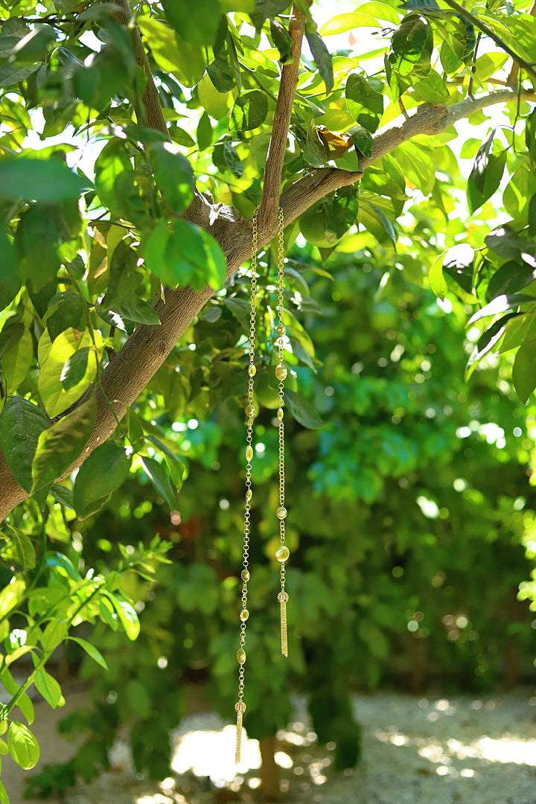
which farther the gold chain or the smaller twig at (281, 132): the gold chain
